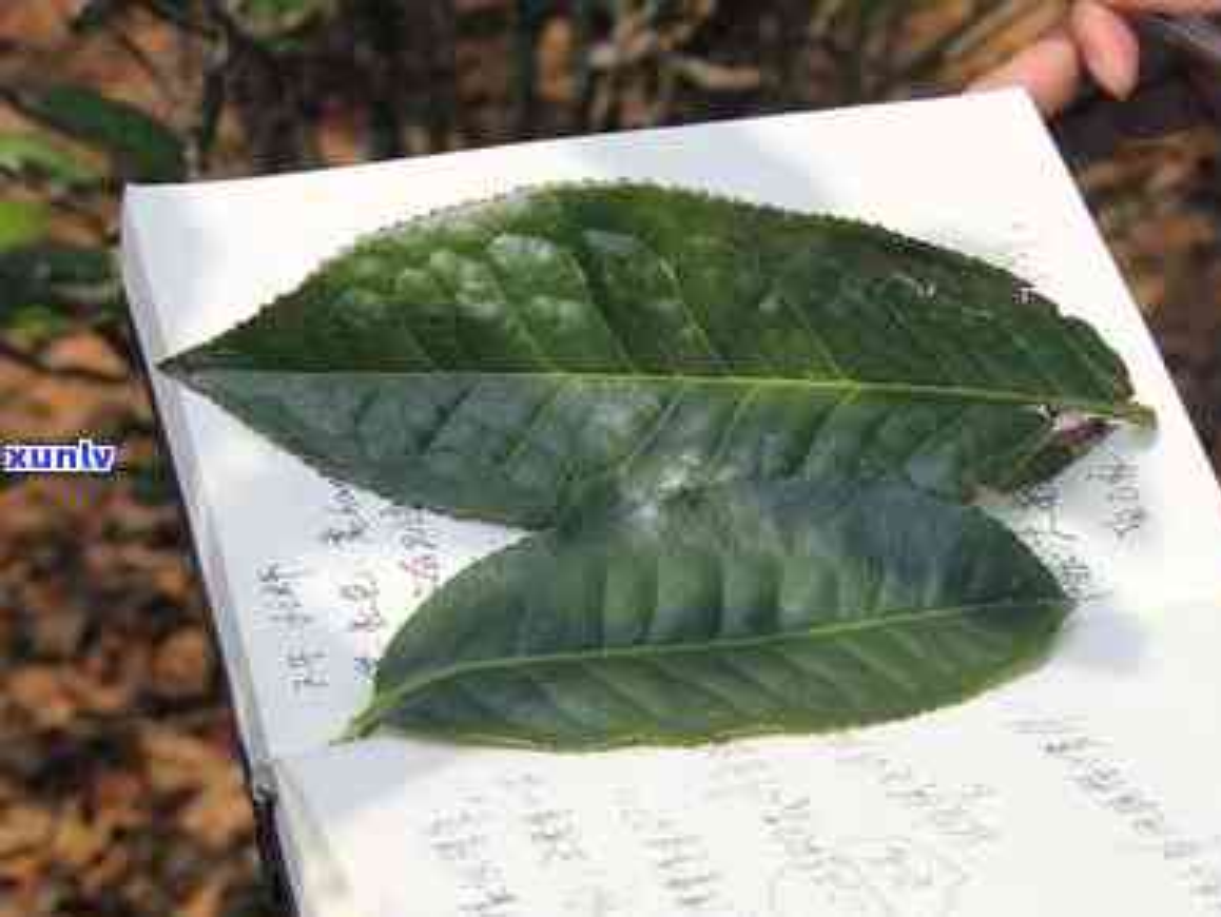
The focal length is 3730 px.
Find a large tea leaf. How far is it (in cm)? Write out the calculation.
Pixel: (659, 355)
Edges: (166, 365), (1124, 374)
Size in pixels = √((1124 - 166)² + (374 - 365)²) = 958 px
Actual size ≈ 14.0 cm
Distance = focal length × actual size / size in pixels = 3730 × 14.0 / 958 = 54.5 cm
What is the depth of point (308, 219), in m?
0.573
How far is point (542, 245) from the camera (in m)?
0.545
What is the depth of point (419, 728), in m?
0.504
